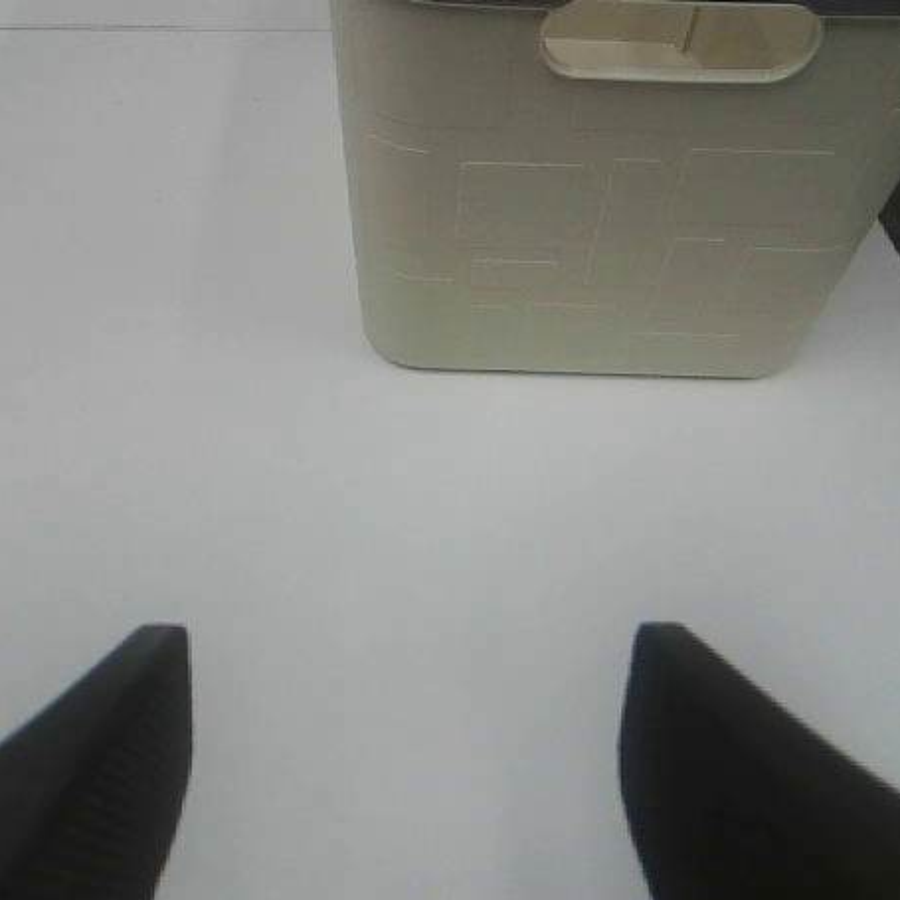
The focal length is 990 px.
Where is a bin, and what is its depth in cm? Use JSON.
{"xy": [602, 186], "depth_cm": 39.1}
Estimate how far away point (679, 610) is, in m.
0.411
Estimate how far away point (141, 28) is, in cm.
68.1
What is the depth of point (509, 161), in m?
0.382
